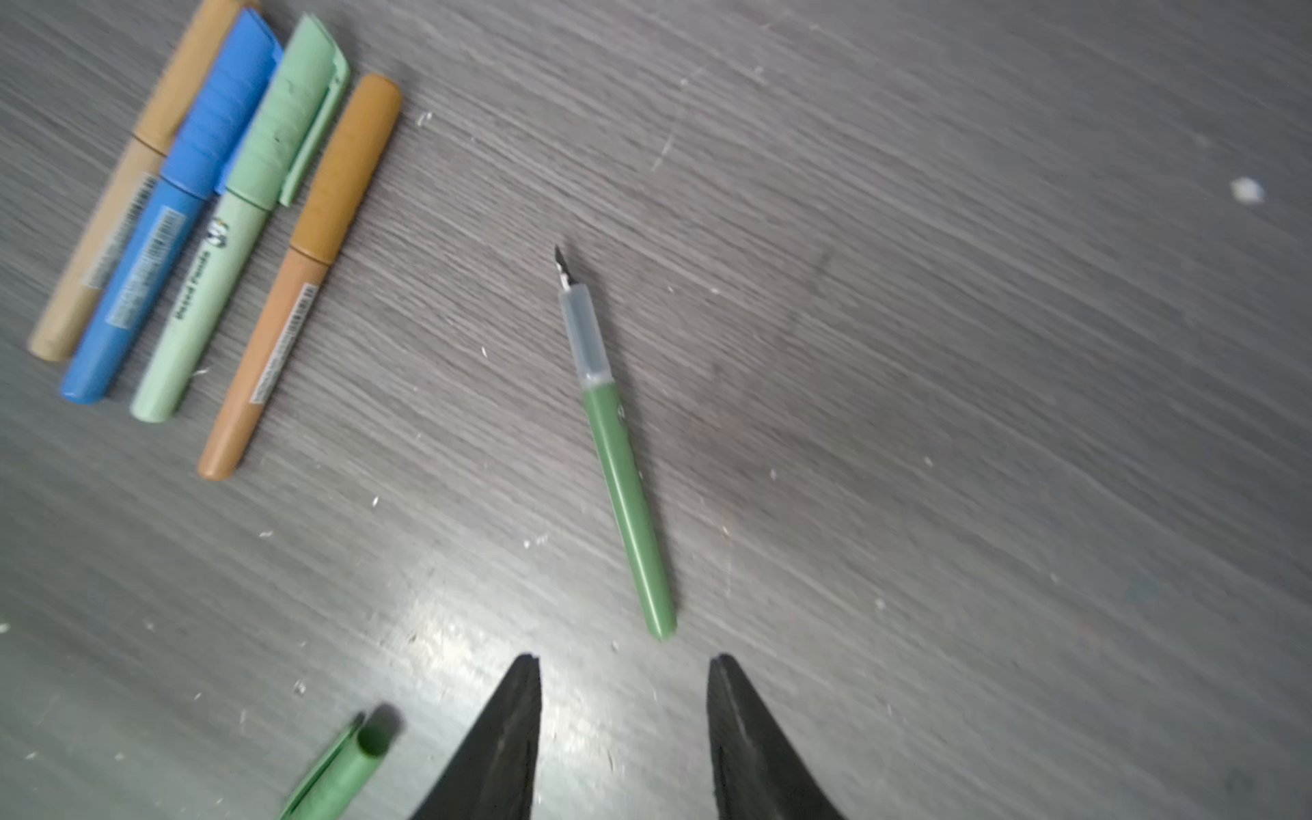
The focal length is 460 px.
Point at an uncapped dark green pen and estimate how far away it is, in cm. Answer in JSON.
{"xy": [624, 489], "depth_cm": 14.8}
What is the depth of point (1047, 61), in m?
0.144
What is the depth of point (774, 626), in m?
0.155
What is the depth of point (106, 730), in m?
0.173
